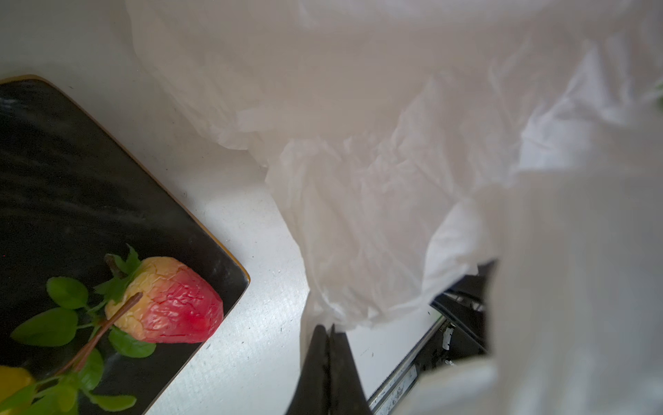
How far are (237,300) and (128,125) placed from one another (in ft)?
0.528

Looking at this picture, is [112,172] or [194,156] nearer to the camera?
[112,172]

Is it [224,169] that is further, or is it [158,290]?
[224,169]

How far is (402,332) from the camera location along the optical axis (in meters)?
0.373

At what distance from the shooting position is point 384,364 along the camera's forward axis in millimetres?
348

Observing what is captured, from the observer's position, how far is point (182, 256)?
7.45 inches

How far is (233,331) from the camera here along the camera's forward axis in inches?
8.94

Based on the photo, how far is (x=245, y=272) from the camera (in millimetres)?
213

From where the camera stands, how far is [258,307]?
0.792 ft

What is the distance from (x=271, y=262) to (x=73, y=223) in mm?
152

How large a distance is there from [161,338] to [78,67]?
0.192 meters

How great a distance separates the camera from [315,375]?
0.068m

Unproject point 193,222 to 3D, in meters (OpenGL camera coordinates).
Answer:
(-0.114, -0.011, -0.192)

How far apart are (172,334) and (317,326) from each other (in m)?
0.131

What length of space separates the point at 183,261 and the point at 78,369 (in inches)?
3.03

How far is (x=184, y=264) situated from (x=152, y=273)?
0.037 meters

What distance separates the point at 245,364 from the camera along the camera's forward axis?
0.233 m

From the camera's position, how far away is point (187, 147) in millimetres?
206

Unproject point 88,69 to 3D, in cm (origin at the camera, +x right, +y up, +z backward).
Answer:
(-18.1, 9.5, -17.2)

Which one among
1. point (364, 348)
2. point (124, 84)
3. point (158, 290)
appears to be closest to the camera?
point (158, 290)

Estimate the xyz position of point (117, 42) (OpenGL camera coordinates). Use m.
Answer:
(-0.167, 0.120, -0.181)

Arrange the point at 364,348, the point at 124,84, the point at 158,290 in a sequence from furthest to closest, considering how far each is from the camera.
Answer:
the point at 364,348
the point at 124,84
the point at 158,290

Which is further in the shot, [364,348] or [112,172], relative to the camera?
[364,348]
